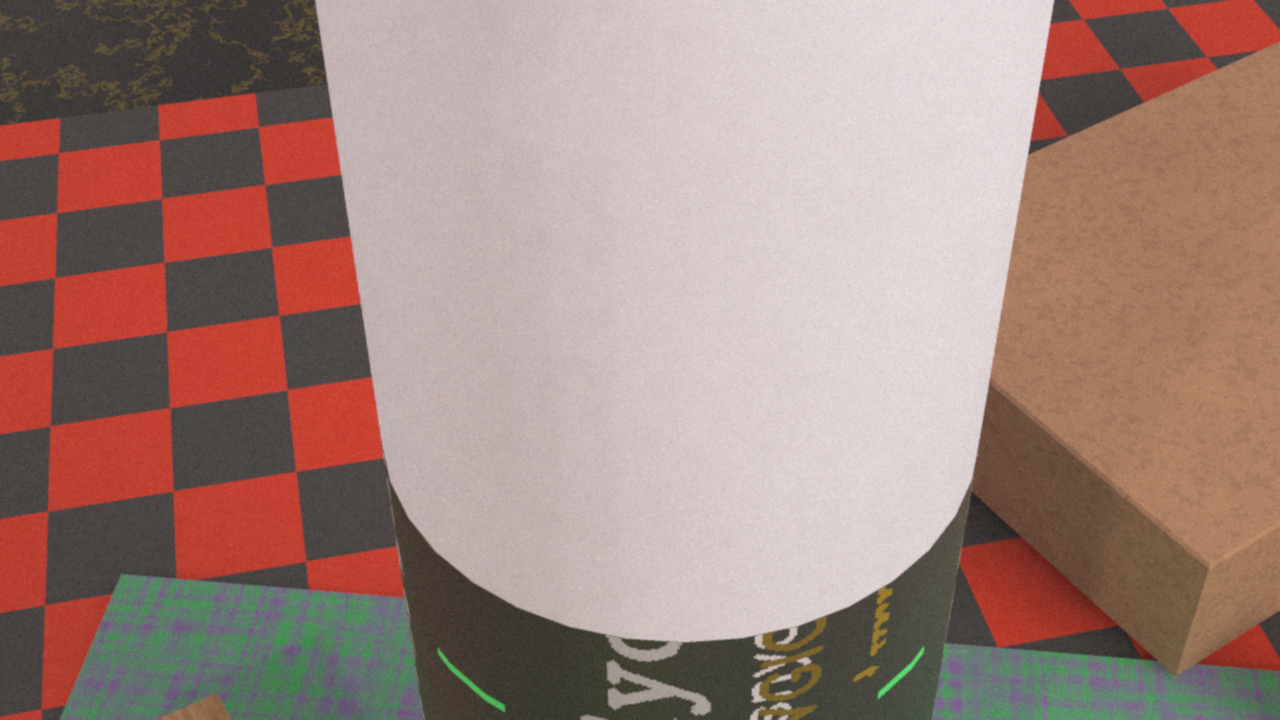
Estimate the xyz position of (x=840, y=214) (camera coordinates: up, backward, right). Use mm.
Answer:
(15, -191, 21)

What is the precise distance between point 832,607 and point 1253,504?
204 millimetres

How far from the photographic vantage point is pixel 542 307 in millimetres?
200

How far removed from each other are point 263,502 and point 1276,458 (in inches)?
9.89

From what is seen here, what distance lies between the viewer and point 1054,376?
439 mm

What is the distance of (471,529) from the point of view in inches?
9.25

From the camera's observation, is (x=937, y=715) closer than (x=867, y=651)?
No

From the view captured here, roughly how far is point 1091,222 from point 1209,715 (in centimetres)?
13.8

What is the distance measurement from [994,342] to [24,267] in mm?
381

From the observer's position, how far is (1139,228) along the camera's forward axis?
481mm

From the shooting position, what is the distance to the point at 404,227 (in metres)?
0.206

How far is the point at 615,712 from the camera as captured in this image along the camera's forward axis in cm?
24.7

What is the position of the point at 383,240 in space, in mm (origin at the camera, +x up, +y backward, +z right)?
(14, -213, -30)

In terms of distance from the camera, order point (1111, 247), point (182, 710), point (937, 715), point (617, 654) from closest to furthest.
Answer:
point (617, 654) → point (182, 710) → point (937, 715) → point (1111, 247)

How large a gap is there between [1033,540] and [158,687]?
0.215 meters

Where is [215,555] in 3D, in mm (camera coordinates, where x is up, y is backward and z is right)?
(-49, -455, -107)

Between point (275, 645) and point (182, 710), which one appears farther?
point (275, 645)

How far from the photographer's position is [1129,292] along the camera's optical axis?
46.1 cm

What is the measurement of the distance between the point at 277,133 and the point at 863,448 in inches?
16.00

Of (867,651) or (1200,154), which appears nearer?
(867,651)

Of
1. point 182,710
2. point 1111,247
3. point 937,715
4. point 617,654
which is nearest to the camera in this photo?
point 617,654

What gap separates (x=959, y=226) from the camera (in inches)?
8.05

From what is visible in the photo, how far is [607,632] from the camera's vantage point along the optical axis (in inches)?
9.28
